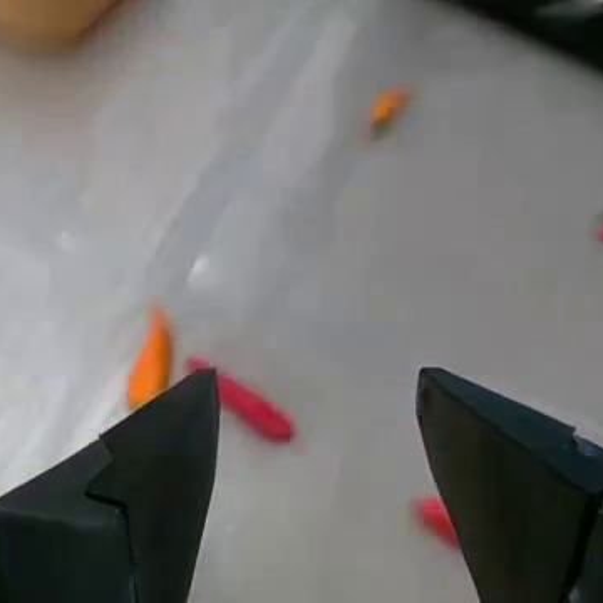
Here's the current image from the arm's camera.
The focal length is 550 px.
1. How much farther forward along the gripper's axis is the orange pepper at (151, 362) than the fingertips?
Roughly 5.0 inches.
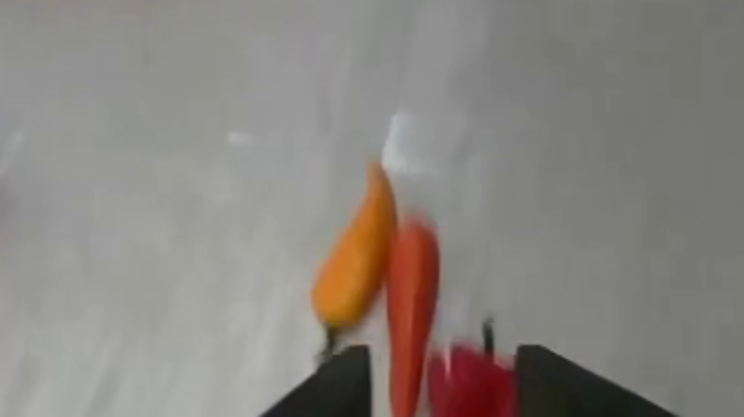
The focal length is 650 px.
2. How much farther forward along the gripper's axis is the orange pepper at (412, 313) than the fingertips?
Roughly 2.6 inches.
